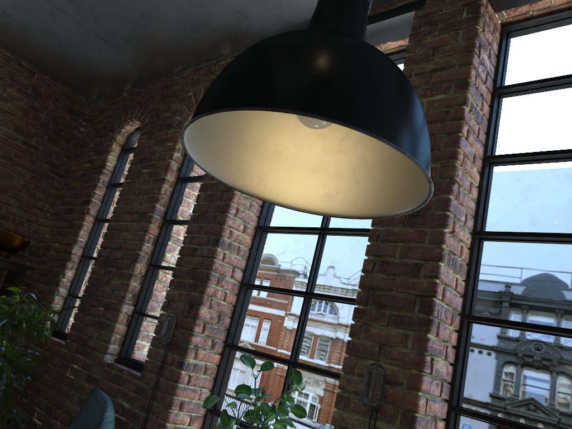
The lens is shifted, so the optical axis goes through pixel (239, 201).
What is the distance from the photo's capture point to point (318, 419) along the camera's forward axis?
7.17ft

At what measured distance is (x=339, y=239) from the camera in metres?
2.49

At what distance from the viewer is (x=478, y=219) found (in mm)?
2013

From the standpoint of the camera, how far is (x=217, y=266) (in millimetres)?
2653

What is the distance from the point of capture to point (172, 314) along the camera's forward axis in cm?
270

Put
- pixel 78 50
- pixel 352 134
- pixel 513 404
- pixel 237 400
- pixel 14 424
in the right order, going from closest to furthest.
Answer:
1. pixel 352 134
2. pixel 513 404
3. pixel 237 400
4. pixel 14 424
5. pixel 78 50

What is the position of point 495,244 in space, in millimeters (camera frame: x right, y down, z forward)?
(1024, 172, 1965)

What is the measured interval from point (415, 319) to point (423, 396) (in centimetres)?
26

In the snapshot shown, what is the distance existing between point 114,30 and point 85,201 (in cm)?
136

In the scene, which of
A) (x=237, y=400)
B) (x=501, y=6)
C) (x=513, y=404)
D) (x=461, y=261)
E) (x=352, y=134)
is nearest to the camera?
(x=352, y=134)

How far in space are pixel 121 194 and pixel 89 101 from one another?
1496 mm

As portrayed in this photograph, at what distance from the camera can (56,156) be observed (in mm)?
4436

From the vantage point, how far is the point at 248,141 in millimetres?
1264

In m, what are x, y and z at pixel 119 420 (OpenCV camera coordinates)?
(-0.64, 1.17, 2.64)

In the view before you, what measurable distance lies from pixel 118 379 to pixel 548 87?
2578mm

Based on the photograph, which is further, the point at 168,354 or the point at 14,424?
the point at 14,424

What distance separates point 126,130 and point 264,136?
9.89 feet

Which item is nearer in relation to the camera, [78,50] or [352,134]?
[352,134]

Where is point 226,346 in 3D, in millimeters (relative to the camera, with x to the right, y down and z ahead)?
(-67, 783, 2672)

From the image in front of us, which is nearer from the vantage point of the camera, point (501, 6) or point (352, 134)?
point (352, 134)

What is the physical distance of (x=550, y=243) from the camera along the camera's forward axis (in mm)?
1834

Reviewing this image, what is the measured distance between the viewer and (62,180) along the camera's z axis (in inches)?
177

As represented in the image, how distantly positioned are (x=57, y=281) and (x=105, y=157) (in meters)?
1.05
